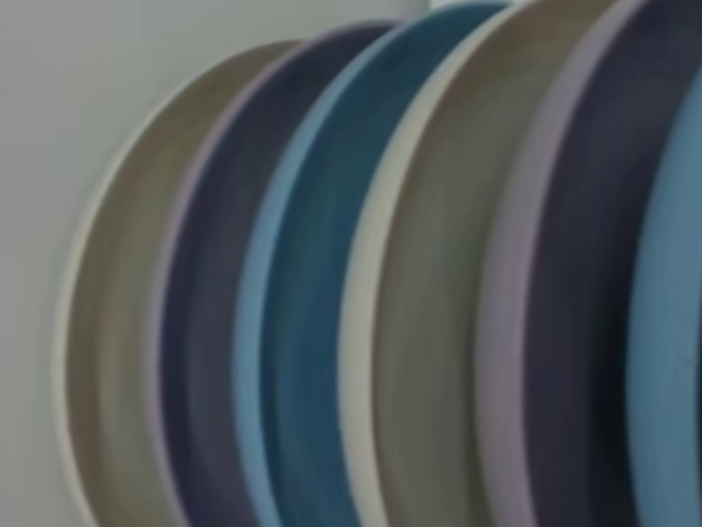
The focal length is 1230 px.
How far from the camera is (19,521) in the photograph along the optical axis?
1.405ft

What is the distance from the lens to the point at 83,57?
0.445m

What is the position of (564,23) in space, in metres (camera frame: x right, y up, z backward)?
(0.053, 0.060, -0.302)

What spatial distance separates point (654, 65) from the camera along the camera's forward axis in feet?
0.866

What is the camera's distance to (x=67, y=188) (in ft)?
1.441

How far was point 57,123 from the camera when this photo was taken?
0.435 metres

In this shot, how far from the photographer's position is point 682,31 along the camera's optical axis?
26.9cm

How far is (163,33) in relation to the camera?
0.464m

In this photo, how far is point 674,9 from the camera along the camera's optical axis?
0.877 ft

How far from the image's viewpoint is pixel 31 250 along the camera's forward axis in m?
0.431
